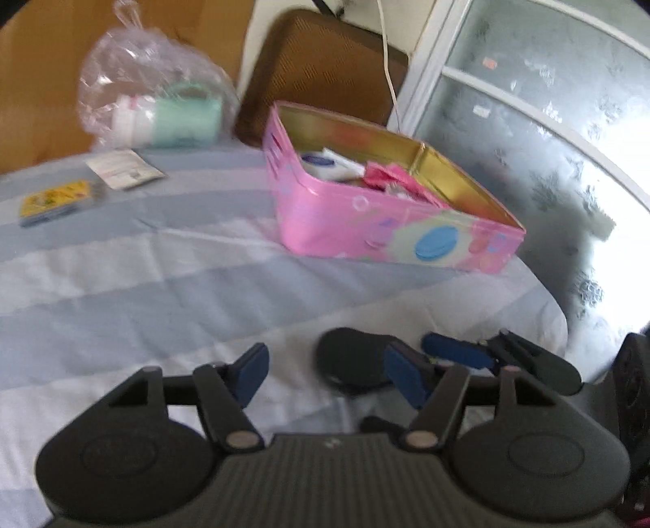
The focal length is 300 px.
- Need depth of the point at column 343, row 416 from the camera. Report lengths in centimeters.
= 16.1
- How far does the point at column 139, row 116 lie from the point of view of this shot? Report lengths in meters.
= 0.286
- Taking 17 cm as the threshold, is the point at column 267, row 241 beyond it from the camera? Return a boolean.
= true
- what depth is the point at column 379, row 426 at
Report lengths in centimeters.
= 15.9
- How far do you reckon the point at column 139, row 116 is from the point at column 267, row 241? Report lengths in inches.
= 10.2
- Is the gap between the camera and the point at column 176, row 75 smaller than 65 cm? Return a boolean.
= true
